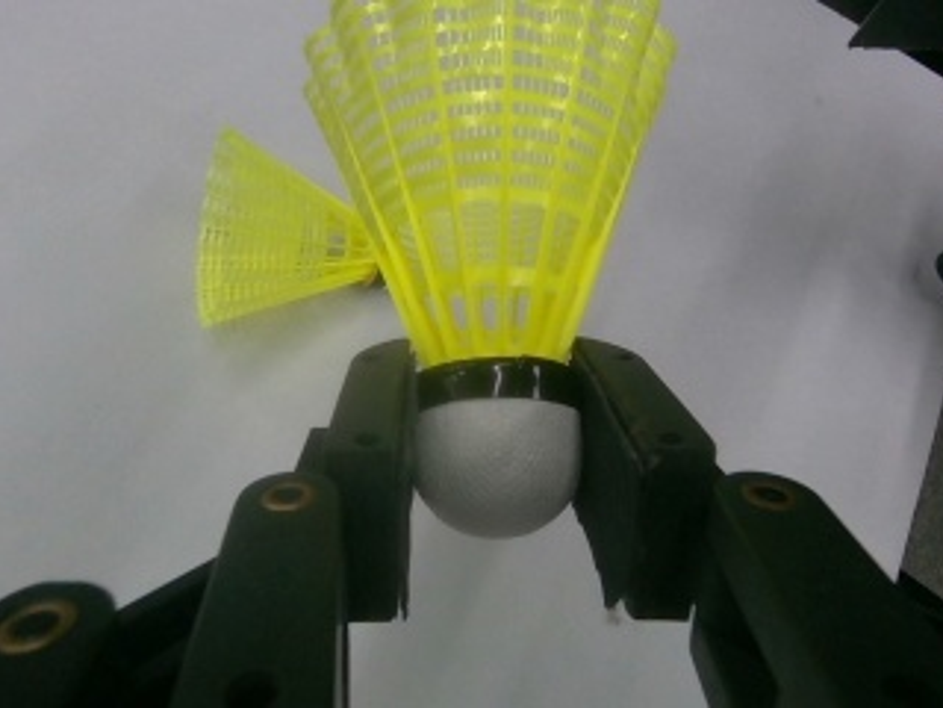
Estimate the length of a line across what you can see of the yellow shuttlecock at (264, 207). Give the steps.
True size ~ 5.2 cm
Edge pixels: (246, 140), (290, 300)
Size in pixels = sqrt((290 - 246)**2 + (300 - 140)**2) = 166 px
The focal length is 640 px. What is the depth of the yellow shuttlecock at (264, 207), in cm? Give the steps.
Distance = focal length * true size / size in pixels = 640 * 5.2 / 166 = 20.0 cm
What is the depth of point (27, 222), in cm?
23.0
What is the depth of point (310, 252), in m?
0.215
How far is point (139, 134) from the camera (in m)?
0.254
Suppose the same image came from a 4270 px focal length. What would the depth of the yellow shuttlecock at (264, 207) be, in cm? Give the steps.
Distance = focal length * true size / size in pixels = 4270 * 5.2 / 166 = 133.8 cm
